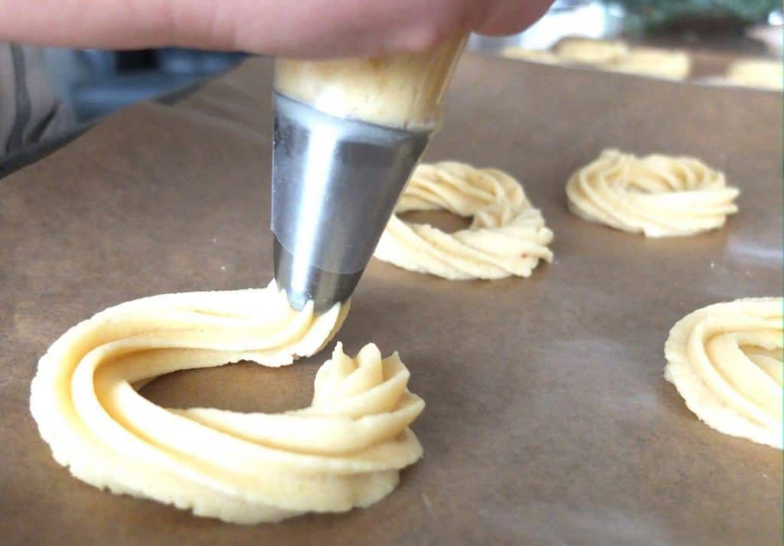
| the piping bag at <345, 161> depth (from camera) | 23.2 cm |
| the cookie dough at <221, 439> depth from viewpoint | 24.2 cm |
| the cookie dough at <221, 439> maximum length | 7.5 cm |
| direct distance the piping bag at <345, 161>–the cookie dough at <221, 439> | 5.7 cm |
